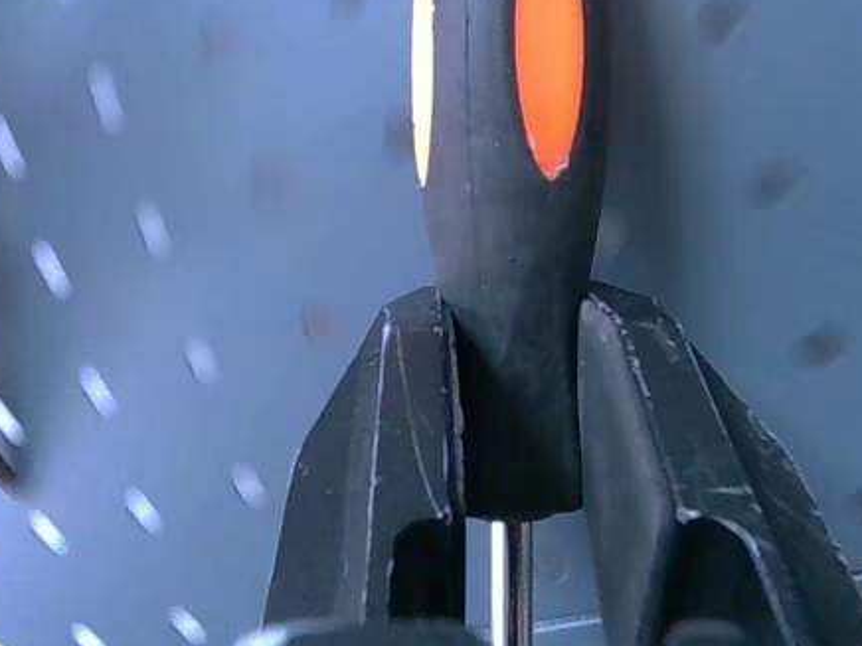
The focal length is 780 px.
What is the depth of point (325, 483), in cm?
6.6
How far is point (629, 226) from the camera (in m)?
0.111
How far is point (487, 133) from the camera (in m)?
0.081
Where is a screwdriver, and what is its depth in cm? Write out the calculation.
Location: (509, 58)
Edge pixels: (431, 249), (592, 249)
Apparent span = 592 - 431 = 161 px
Physical span ~ 1.8 cm
Depth = focal length * physical span / apparent span = 780 * 1.8 / 161 = 8.7 cm
